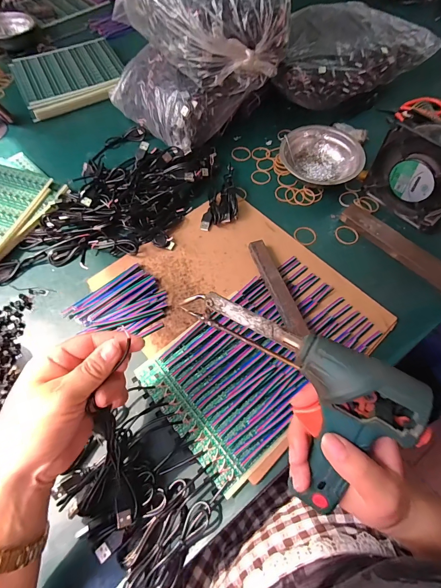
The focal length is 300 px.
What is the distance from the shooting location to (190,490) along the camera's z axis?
0.311 m

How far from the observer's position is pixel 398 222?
0.453 metres

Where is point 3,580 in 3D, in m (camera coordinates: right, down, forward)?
(-0.144, 0.190, 0.206)

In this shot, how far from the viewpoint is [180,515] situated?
0.300 meters

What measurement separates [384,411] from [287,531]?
23.5 centimetres

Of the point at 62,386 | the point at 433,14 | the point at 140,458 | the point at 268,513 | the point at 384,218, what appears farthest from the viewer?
the point at 433,14

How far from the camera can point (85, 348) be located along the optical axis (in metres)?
0.249

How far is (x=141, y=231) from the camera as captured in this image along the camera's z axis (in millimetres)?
435

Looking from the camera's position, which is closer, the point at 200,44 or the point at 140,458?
the point at 140,458

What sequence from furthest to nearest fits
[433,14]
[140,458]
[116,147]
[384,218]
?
[433,14] > [116,147] > [384,218] > [140,458]

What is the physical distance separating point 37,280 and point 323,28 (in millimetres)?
640

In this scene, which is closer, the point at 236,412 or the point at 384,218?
the point at 236,412

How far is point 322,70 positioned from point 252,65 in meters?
0.175

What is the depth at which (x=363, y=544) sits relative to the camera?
31.6cm

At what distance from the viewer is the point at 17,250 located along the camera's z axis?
443 mm

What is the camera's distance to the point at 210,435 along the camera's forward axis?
0.326 m

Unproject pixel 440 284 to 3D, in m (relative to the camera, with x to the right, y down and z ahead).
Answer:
(0.290, -0.013, 0.394)

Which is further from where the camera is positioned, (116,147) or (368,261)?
(116,147)

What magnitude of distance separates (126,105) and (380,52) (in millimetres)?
459

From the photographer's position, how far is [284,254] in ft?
1.399

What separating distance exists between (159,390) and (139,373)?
0.032 metres

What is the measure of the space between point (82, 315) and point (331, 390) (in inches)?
12.19

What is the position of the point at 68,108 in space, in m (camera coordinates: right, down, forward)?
(-0.290, -0.354, 0.579)
